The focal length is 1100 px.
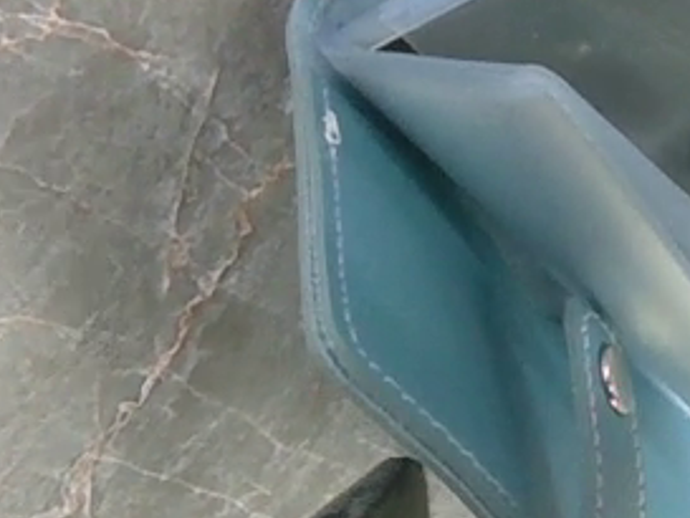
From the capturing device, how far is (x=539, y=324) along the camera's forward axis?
0.501 ft

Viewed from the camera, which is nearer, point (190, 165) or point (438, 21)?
point (438, 21)

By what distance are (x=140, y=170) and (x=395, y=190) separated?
0.185ft

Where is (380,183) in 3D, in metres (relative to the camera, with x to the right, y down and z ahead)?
(0.005, -0.010, 0.144)

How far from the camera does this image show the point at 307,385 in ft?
0.65

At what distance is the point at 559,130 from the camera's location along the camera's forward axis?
4.94 inches

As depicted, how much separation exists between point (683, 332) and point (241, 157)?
0.08 meters

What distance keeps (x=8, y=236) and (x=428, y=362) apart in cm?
8.1

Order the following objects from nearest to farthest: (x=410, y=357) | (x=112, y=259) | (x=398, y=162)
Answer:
(x=410, y=357) < (x=398, y=162) < (x=112, y=259)

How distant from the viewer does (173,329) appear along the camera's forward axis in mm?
191

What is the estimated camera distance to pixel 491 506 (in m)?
0.13

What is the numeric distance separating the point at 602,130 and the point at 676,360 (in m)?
0.04

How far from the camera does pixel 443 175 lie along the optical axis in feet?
0.50

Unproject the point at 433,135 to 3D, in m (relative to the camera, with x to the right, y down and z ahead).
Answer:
(0.012, -0.016, 0.144)

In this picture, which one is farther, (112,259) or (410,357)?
(112,259)

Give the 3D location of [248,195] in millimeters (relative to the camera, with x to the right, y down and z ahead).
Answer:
(-15, -10, 191)

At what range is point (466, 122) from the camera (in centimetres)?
13.6

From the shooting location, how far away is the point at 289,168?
0.19 metres

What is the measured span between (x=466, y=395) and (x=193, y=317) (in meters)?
0.07

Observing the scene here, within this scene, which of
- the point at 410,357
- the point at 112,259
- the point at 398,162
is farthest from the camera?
the point at 112,259

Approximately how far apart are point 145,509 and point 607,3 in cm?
11.3

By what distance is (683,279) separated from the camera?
5.17 inches
